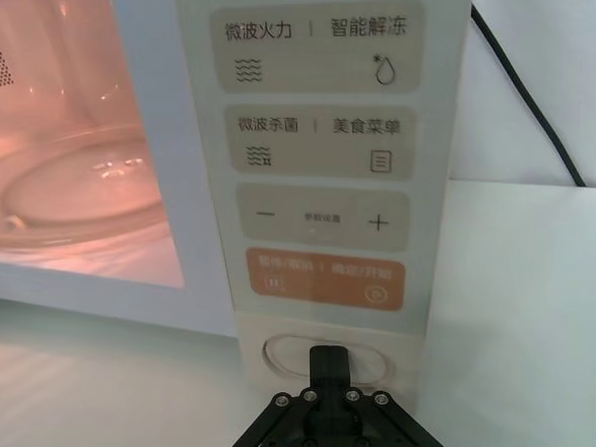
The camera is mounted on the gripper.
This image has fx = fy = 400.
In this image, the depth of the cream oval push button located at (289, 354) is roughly 18 cm.
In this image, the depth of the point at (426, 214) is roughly 13 cm.
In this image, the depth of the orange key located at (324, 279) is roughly 15 cm.
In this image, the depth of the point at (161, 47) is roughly 12 cm.
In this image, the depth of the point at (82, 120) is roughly 48 cm.
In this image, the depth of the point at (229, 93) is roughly 12 cm.
